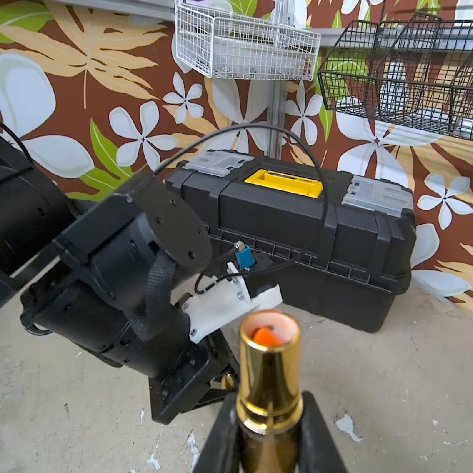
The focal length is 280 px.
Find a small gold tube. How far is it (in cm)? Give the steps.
Location: (268, 400)
Endpoints: (236, 405), (302, 405)
Apparent size = 302 - 236 = 66 px
Real size ≈ 1.8 cm
Depth = focal length × real size / apparent size = 280 × 1.8 / 66 = 7.6 cm
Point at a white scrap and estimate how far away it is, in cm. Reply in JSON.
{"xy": [346, 422], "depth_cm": 33.5}
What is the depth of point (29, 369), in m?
0.361
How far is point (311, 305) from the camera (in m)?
0.464
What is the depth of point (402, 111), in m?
0.516
